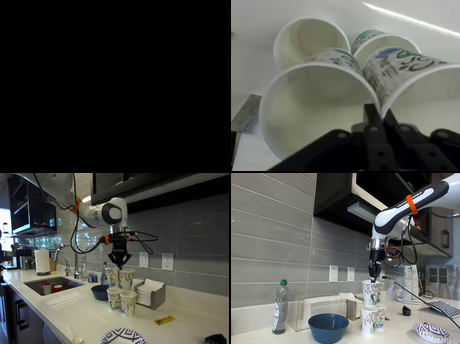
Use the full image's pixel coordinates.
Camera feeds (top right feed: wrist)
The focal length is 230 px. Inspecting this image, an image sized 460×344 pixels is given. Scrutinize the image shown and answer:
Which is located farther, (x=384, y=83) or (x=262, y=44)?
(x=262, y=44)

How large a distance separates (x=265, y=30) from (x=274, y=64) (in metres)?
0.06

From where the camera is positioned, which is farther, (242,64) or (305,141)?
(242,64)

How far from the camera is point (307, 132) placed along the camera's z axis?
0.22 m

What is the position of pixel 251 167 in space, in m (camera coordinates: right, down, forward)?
(-0.143, 0.125, 0.342)

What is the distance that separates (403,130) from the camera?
128mm

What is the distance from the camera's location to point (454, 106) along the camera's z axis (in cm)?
20.0

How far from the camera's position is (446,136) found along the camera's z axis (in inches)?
4.71

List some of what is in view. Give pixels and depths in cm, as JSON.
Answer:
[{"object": "held cups", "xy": [309, 111], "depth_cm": 23.8}]

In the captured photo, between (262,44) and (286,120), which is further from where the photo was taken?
(262,44)

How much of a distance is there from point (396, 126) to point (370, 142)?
2.9cm

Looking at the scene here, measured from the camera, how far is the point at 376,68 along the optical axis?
0.22 m

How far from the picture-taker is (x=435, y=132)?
12.5 cm

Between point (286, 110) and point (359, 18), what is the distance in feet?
0.69

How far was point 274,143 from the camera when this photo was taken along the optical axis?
0.574 ft

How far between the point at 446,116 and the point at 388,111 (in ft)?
0.25

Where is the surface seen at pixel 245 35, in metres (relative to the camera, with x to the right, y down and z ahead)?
(-0.156, -0.079, 0.356)

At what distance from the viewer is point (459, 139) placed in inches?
4.64
